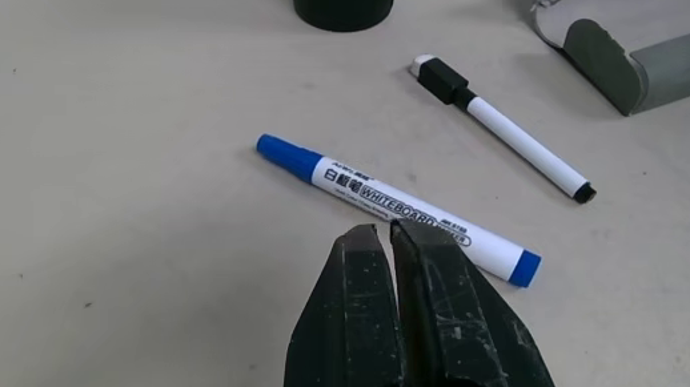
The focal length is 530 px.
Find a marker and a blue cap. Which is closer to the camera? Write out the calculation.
Marker: pixel (489, 252), depth ≈ 16.6 cm
Blue cap: pixel (297, 160), depth ≈ 19.0 cm
Comparison: 16.6 < 19.0
Closer to the camera: marker
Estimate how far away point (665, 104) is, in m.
0.217
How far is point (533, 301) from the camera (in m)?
0.166
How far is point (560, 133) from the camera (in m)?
0.209
